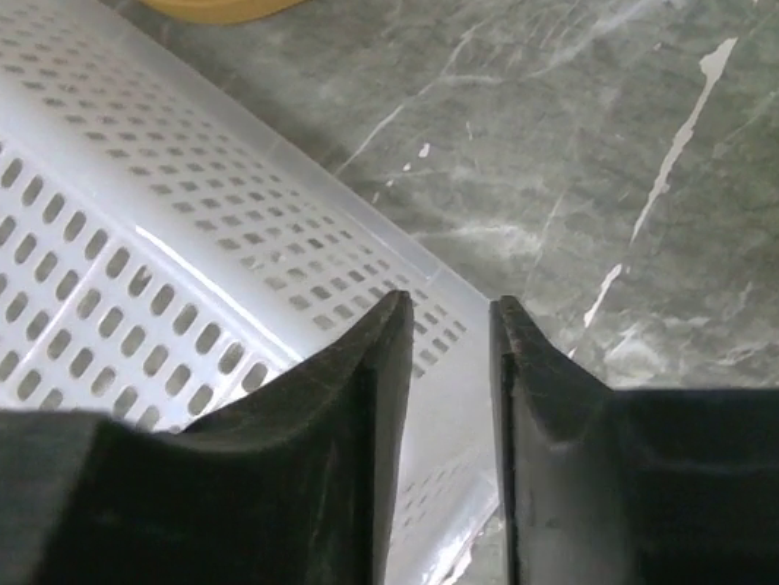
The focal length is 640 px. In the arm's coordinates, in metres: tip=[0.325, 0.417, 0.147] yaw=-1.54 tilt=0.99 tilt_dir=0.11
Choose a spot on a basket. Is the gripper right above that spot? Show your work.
Basket: pixel (108, 252)
Where the gripper would land: (499, 307)
Offset right in the image ≈ -0.112 m
Offset up in the image ≈ 0.017 m
Image right, in the arm's axes = (cos(yaw), sin(yaw)) = (cos(-1.54), sin(-1.54)) = (0.031, -1.000)
Image up, in the arm's axes = (-sin(yaw), cos(yaw)) = (1.000, 0.031)
Move = offset right * image right + offset up * image up = -0.112 * (0.031, -1.000) + 0.017 * (1.000, 0.031) = (0.014, 0.113) m
Goal = tip + move = (0.325, 0.417) + (0.014, 0.113) = (0.339, 0.530) m
Distance to move = sqrt(0.014^2 + 0.113^2) = 0.114 m
Lined up (within 0.02 m)? 0.114 >= 0.02, so no
